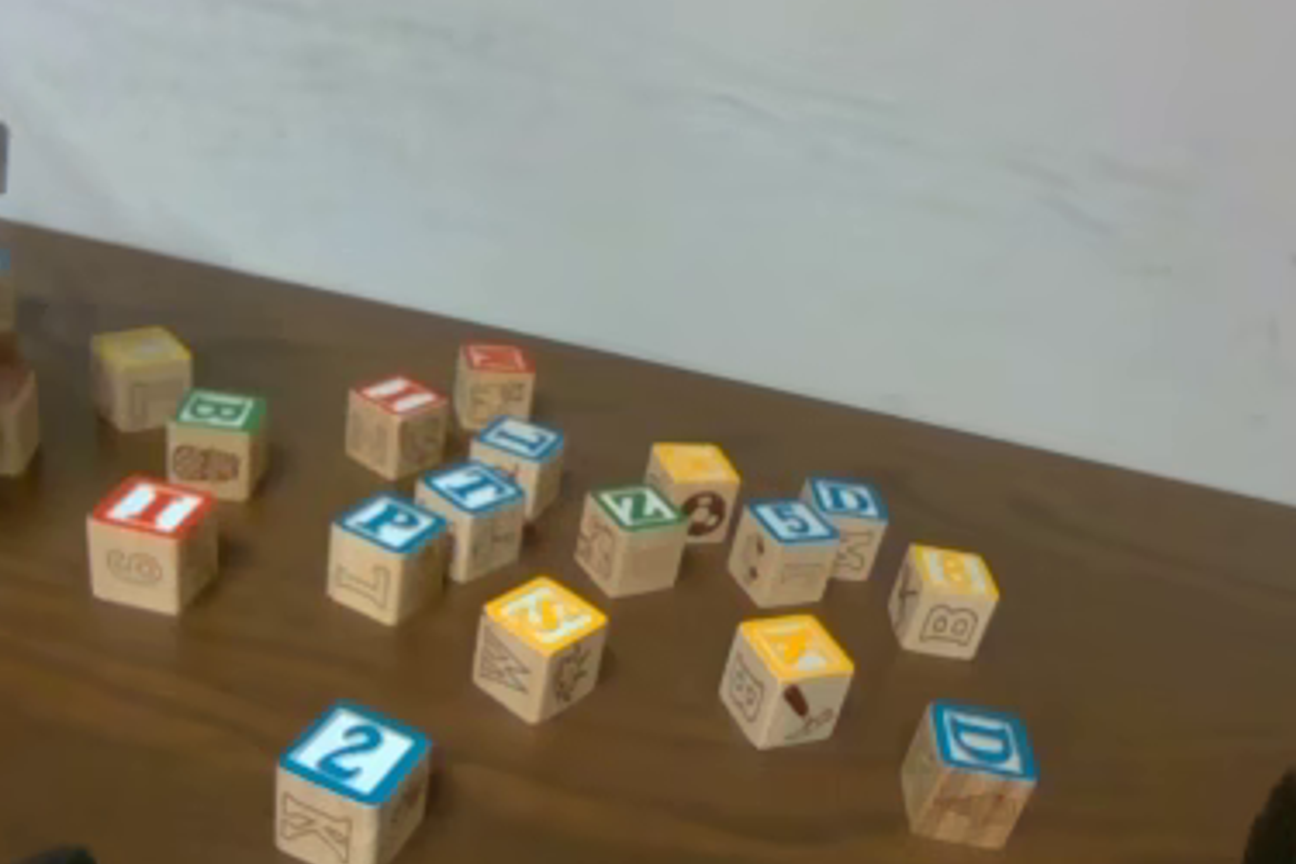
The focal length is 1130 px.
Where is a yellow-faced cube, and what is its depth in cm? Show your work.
Pixel: (540, 644)
Edges: (505, 703), (573, 591)
Size in the image = sqrt((573 - 505)**2 + (703 - 591)**2) = 131 px
Actual size ~ 4.2 cm
Depth = focal length * actual size / size in the image = 1130 * 4.2 / 131 = 36.2 cm
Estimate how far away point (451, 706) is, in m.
0.35
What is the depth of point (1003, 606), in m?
0.47
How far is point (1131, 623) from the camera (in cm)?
48.5
